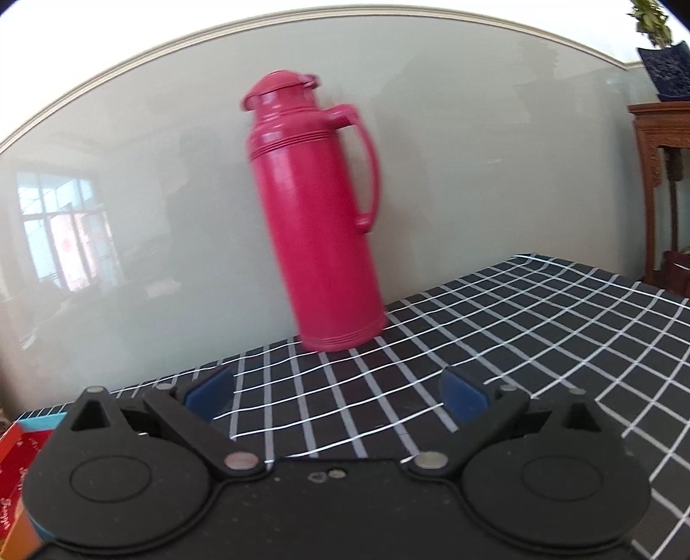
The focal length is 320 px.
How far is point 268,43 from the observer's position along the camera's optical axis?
411mm

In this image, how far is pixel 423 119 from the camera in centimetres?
49.8

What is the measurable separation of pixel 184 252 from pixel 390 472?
49.6 cm

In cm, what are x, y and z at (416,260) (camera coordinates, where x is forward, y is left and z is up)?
(55.2, -13.8, 5.7)

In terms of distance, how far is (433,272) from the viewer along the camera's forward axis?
0.564 metres

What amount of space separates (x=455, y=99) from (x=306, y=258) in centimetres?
42.8

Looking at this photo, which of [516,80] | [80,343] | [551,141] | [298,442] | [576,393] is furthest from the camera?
[551,141]

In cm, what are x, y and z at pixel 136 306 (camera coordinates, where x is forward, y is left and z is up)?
(46.5, 34.0, -2.1)

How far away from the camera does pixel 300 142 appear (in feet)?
1.176

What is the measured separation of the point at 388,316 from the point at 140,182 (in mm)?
453

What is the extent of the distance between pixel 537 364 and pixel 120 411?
0.336m

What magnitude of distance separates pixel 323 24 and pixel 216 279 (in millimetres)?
489

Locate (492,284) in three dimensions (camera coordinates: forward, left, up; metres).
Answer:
(0.495, -0.258, 0.015)

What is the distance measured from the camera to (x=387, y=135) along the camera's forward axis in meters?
0.493

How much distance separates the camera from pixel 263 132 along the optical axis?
36.0cm

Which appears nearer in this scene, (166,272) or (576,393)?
(576,393)

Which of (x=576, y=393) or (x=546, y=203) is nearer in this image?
(x=576, y=393)

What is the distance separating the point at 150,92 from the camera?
1.275ft

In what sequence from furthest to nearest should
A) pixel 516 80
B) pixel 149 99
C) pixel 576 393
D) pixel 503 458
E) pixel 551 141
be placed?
1. pixel 551 141
2. pixel 516 80
3. pixel 149 99
4. pixel 576 393
5. pixel 503 458

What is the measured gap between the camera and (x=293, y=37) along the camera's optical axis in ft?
1.368

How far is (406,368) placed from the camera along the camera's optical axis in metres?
0.346

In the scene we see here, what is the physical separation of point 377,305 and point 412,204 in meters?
0.205
